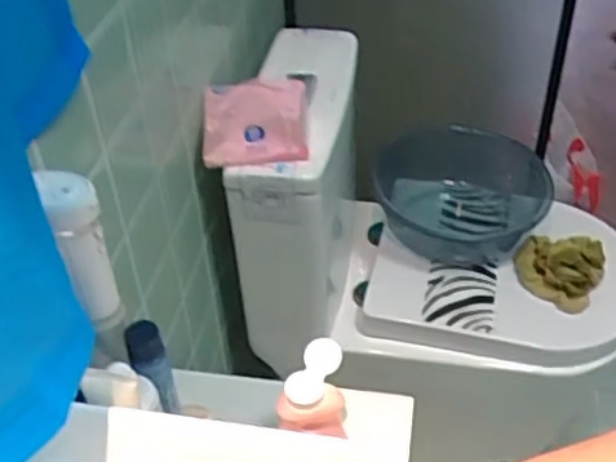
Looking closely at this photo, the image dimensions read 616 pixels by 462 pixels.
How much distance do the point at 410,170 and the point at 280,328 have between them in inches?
13.89

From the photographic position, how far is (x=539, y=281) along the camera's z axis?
116.5 cm

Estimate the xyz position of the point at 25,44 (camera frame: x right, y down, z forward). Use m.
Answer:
(-0.226, -0.149, 0.621)

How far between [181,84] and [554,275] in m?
0.597

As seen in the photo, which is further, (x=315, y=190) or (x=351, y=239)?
(x=351, y=239)

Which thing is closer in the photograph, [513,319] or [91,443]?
[91,443]

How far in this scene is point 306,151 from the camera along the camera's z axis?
960 millimetres

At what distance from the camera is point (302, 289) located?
115.9 centimetres

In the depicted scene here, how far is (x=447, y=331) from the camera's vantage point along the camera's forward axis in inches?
44.49

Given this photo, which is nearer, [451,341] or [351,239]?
[451,341]

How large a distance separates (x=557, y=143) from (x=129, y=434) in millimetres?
1718

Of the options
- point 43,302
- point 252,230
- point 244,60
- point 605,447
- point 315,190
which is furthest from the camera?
point 244,60

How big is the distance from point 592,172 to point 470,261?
782 mm

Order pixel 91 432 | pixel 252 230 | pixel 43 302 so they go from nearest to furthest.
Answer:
pixel 43 302 < pixel 91 432 < pixel 252 230

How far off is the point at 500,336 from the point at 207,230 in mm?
445

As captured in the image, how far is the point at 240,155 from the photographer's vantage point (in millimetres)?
945

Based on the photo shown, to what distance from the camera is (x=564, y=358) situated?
112.3 cm

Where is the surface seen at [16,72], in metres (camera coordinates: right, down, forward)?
(-0.239, -0.130, 0.639)

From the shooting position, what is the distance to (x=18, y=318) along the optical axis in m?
0.407

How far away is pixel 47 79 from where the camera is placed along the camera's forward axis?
650 mm

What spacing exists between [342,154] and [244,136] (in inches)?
14.16

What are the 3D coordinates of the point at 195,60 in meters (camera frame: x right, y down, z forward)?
(-0.160, -0.244, 1.114)

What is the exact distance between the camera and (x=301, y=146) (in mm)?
954
